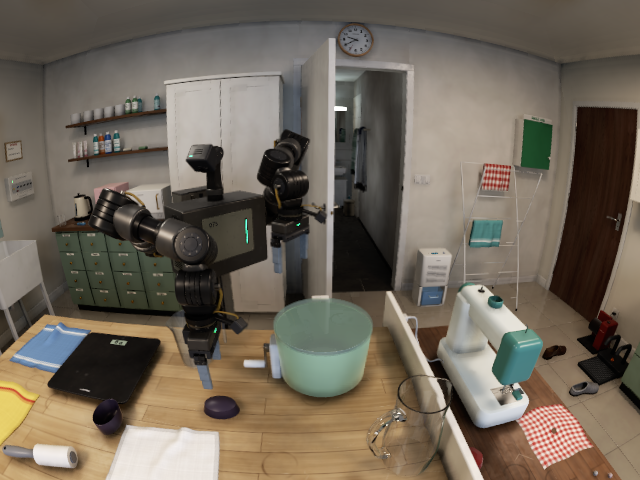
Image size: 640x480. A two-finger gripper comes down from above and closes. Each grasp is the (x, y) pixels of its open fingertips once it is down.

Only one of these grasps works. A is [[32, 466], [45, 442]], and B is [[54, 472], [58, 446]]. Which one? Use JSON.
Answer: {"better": "B", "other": "slips"}

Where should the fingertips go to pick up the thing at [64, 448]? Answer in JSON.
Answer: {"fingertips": [[67, 474], [73, 444]]}

